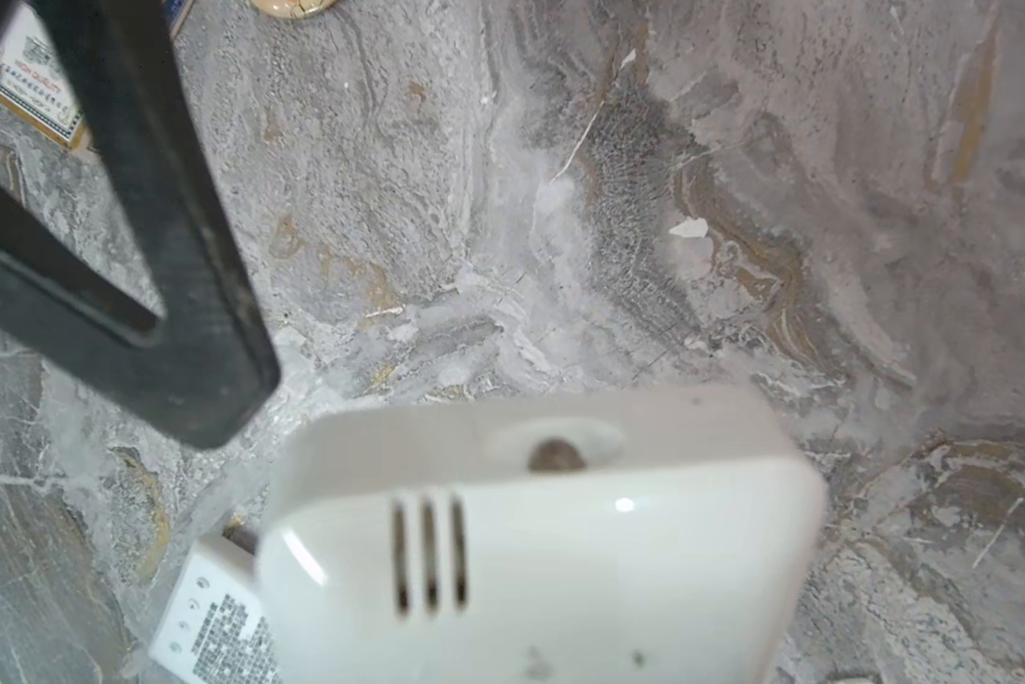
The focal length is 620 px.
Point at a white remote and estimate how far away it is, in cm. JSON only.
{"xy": [537, 581], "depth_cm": 5.3}
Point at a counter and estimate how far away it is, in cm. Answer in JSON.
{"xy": [1017, 200], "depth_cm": 20.3}
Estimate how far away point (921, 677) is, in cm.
20.6
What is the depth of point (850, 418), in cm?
21.1
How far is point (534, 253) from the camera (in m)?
0.230
